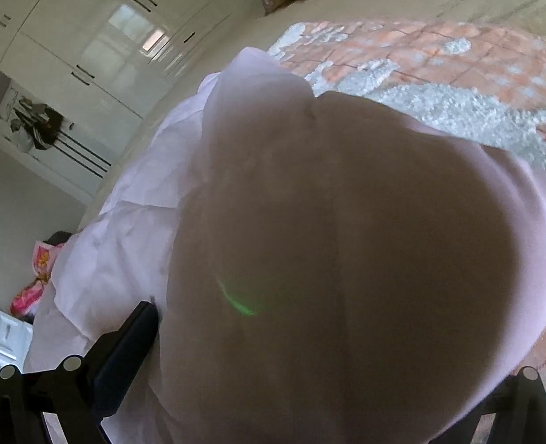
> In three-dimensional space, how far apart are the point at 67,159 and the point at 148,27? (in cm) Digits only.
178
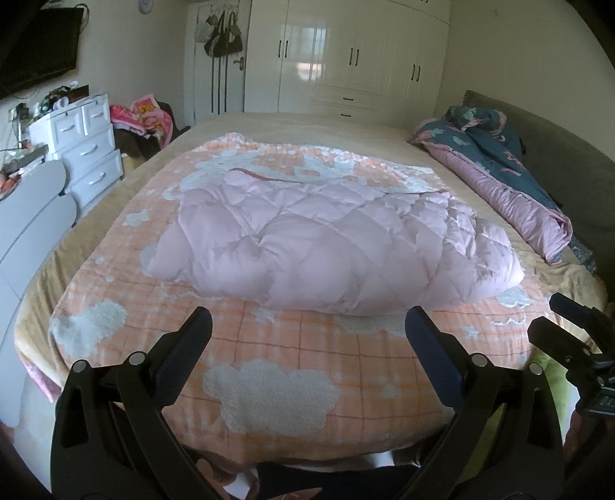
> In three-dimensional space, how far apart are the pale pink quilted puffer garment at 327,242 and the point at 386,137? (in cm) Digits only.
144
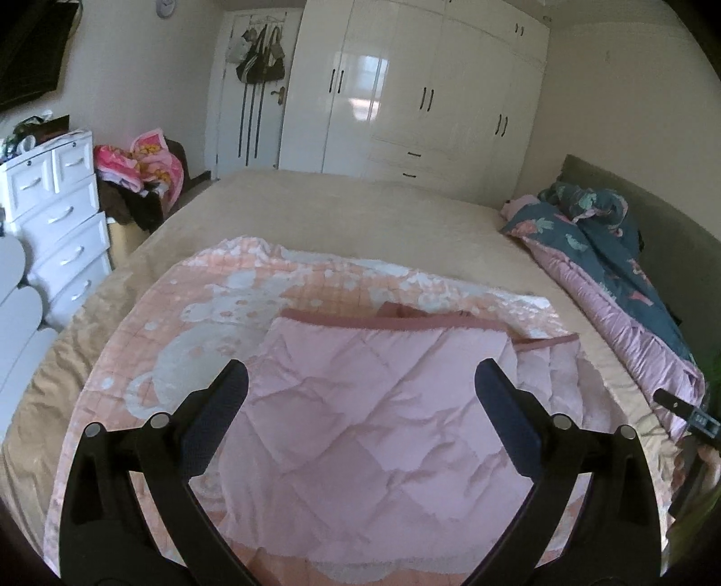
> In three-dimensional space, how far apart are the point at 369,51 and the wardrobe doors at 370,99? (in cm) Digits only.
47
